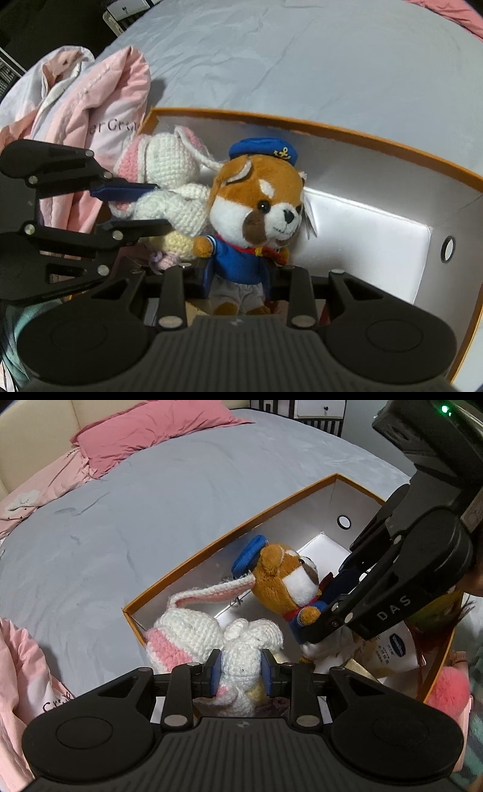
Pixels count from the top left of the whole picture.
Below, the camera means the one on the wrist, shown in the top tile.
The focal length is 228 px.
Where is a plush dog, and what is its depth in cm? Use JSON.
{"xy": [254, 217], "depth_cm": 12.5}
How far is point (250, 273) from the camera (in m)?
0.127
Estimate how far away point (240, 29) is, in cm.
40.9
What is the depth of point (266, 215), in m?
0.126
